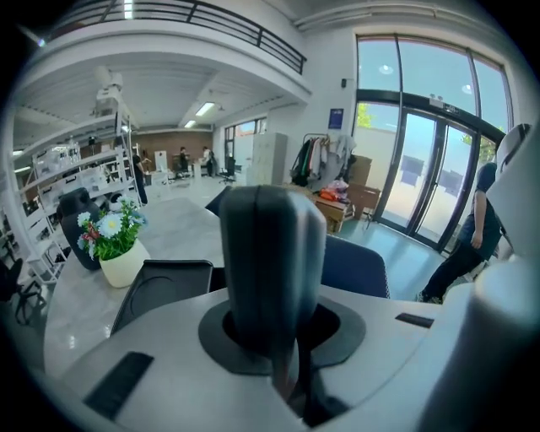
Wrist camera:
Looking at this photo, what's the depth of pixel [228, 119]?
Answer: ~487 centimetres
Which is the far one, pixel [193, 171] or pixel [380, 198]?
Answer: pixel [193, 171]
Please verify whether the lens is less than 400 centimetres from pixel [224, 134]. (yes/no)
Answer: no
In terms of distance to the camera, which is greater: pixel [279, 151] or pixel [358, 115]?
Answer: pixel [279, 151]
